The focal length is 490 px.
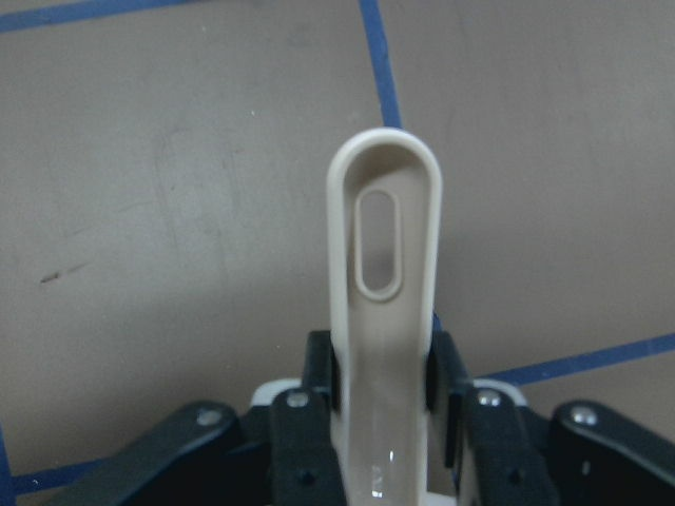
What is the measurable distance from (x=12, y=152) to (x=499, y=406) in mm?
281

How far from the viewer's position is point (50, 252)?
26.1 cm

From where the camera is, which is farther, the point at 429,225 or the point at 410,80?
the point at 410,80

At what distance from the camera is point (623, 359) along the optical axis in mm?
273

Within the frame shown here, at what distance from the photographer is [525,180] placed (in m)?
0.28

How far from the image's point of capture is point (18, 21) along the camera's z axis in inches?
10.66

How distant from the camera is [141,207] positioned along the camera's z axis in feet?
0.88

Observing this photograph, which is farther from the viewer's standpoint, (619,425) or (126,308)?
(126,308)

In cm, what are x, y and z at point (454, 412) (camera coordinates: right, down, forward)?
(2.7, 3.9, 11.9)

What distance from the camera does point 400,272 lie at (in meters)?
0.15

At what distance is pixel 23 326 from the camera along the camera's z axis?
25.7 cm

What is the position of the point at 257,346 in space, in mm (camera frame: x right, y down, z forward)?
(-45, 51, 263)

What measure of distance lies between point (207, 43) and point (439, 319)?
0.20 metres

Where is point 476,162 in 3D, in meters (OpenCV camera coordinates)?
(0.076, -0.051, 0.278)

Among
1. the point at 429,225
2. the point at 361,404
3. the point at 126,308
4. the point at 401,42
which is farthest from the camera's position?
the point at 401,42

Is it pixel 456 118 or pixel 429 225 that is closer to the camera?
pixel 429 225

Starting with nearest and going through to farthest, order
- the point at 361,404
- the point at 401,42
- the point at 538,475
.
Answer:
the point at 538,475, the point at 361,404, the point at 401,42

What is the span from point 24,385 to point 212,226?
0.13 meters

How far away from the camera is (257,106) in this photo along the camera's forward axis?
0.28m

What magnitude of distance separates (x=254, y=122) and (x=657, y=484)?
0.24m

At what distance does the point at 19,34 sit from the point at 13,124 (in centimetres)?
5.3

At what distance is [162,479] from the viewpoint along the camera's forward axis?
8.7 centimetres

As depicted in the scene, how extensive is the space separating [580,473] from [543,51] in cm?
25.7
